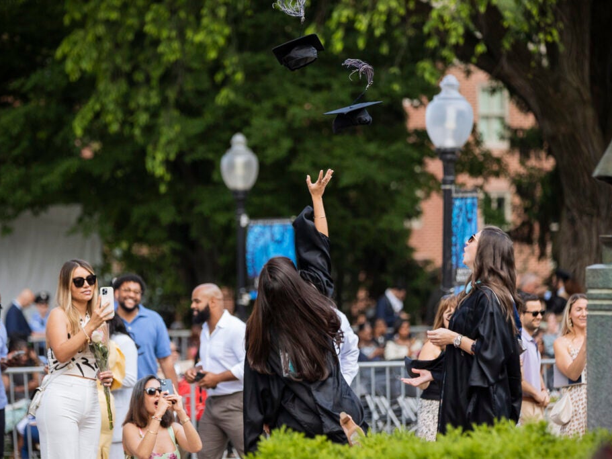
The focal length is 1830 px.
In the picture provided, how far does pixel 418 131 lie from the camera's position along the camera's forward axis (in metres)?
36.7

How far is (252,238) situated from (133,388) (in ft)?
42.4

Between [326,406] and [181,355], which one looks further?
[181,355]

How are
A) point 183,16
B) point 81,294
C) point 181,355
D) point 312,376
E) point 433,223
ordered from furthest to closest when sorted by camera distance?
1. point 433,223
2. point 181,355
3. point 183,16
4. point 81,294
5. point 312,376

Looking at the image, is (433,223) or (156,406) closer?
(156,406)

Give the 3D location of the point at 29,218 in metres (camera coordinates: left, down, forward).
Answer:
(6.00, -0.23, 39.83)

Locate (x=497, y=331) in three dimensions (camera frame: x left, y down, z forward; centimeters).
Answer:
(-105, 56, 1004)

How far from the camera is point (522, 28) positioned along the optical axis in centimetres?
2506

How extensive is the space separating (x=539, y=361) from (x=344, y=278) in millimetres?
28696

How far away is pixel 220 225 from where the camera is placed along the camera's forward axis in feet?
115

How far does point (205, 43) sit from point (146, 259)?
39.6ft

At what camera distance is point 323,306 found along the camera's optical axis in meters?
9.72

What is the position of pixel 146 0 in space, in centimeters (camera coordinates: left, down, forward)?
(256, -368, 2947)

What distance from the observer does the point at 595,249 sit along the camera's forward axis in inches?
1099

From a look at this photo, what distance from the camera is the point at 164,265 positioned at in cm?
3906

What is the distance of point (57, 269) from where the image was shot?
39.4 metres

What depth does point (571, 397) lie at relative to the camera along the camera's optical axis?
14081mm

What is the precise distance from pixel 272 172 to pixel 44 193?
441cm

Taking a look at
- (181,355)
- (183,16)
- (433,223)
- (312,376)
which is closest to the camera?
(312,376)

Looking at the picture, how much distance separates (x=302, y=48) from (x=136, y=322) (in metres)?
4.62

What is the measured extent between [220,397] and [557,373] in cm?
274

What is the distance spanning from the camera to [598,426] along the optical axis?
10.2 m
